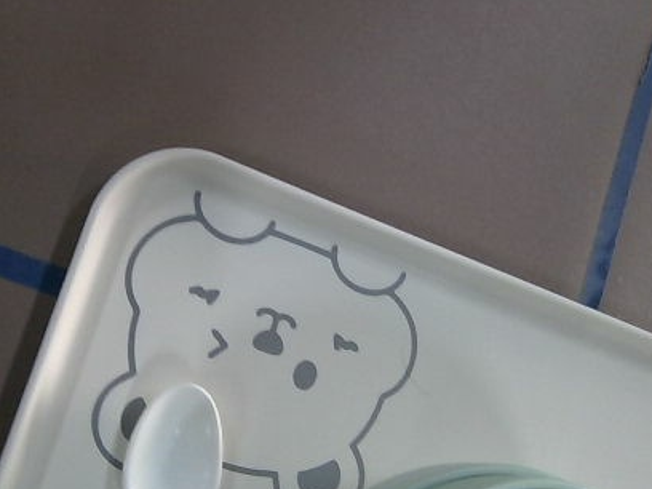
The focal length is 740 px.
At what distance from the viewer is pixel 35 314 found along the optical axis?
0.795ft

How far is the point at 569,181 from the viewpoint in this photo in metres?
0.318

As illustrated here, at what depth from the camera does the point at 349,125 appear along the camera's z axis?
287 mm

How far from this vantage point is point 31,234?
0.244 metres

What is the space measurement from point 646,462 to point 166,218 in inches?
8.68

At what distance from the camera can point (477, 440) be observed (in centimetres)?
29.4

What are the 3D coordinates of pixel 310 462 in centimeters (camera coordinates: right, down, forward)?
(-0.6, 7.9, 27.0)

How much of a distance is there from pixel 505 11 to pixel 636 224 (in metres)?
0.105

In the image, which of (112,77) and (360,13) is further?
(360,13)

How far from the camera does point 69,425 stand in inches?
9.55

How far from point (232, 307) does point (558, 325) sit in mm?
134

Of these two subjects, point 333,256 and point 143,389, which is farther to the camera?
point 333,256

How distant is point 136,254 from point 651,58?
0.778ft

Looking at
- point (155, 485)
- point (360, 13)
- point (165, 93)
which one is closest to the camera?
point (155, 485)

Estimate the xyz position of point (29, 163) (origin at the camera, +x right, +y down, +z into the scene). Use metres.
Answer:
(-0.101, -0.028, 0.246)

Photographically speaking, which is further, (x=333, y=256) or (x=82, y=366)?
(x=333, y=256)

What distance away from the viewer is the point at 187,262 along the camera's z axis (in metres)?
0.260

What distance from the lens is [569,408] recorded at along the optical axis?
30.9 centimetres

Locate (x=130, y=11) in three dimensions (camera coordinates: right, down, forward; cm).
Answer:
(-7.0, -8.3, 26.1)

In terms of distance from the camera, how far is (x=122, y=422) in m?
0.248

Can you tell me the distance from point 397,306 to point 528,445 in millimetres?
78

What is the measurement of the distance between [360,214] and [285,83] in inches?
2.23

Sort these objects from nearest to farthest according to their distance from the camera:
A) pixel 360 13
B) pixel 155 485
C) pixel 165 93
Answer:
pixel 155 485 → pixel 165 93 → pixel 360 13
